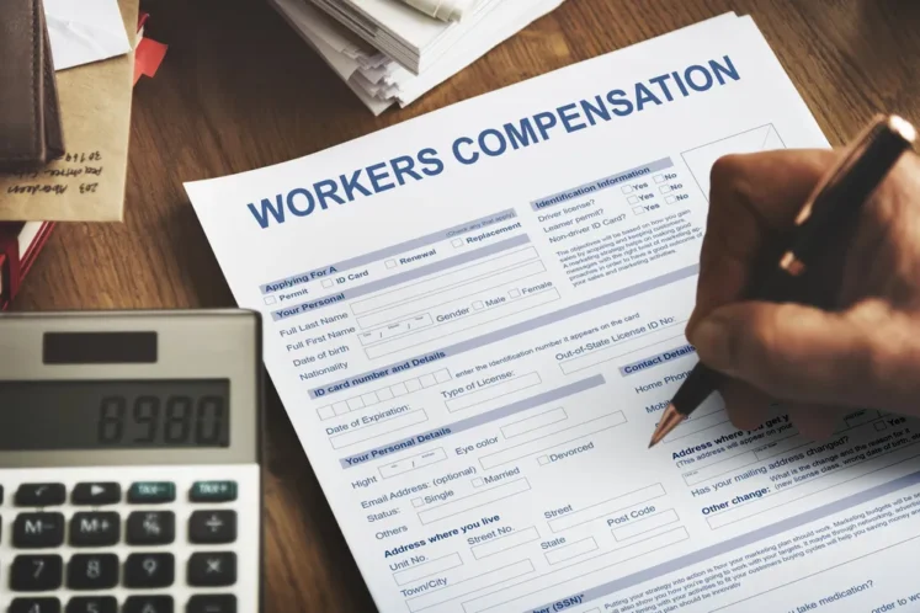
line length the spot at pixel column 338, row 94 to the blue form heading near column 494, row 140 ... 5.9cm
sensor-to-blue form heading distance ... 52.8cm
the spot at pixel column 776, row 168 / the spot at pixel column 148, row 172 distance ... 21.5cm
